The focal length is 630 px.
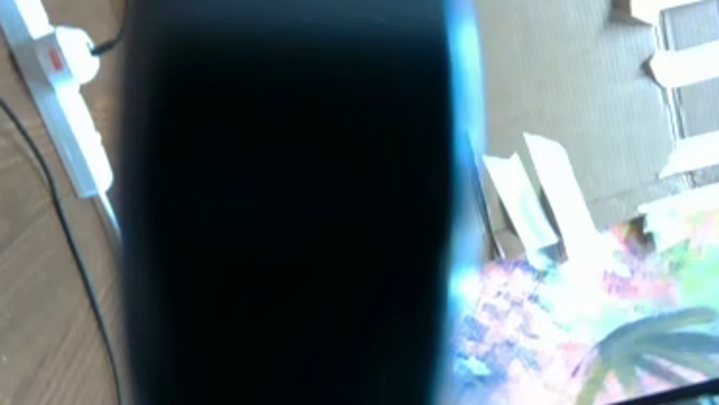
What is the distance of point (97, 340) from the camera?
0.511 metres

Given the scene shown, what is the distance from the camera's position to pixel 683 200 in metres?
1.110

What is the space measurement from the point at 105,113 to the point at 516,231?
69.0 cm

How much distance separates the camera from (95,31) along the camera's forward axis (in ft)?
2.547

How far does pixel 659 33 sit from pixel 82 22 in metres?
0.830

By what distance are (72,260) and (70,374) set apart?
0.107 m

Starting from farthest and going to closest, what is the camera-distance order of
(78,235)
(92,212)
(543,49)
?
(543,49) → (92,212) → (78,235)

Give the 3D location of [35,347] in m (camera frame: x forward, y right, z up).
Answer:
(0.411, -0.228, -0.102)

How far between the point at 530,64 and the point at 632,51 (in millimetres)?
153

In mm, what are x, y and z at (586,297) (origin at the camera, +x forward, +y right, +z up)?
(1146, 384, -166)

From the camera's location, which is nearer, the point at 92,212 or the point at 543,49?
the point at 92,212

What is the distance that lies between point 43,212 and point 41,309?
0.300 feet

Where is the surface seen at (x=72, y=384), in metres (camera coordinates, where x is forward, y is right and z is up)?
(0.444, -0.216, -0.138)

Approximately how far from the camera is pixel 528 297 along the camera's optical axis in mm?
1134

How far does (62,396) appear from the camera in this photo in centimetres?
42.6

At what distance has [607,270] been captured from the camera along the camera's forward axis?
113.5cm

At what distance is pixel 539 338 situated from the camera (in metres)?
1.160

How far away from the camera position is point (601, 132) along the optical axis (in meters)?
1.061

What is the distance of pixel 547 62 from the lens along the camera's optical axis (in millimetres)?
1018

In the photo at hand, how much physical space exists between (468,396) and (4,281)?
94.1cm

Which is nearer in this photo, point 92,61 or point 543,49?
point 92,61

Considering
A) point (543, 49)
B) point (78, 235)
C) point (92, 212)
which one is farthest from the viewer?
point (543, 49)
